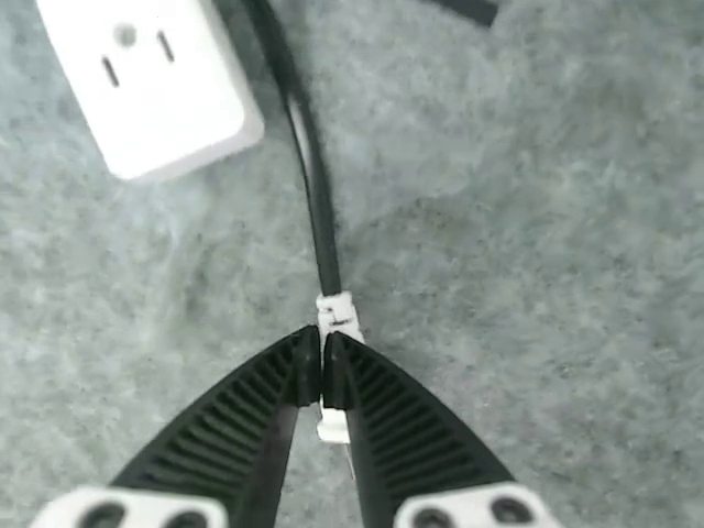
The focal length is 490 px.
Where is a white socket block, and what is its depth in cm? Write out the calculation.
Position in the image: (155, 78)
Edges: (78, 101), (228, 37)
Size in the image = √((228 - 78)² + (101 - 37)²) = 163 px
Physical size ≈ 3.2 cm
Distance from the camera = focal length · physical size / size in the image = 490 · 3.2 / 163 = 9.6 cm
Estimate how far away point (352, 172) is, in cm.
12.3
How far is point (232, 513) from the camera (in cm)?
7.5
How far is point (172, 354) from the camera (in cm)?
13.5
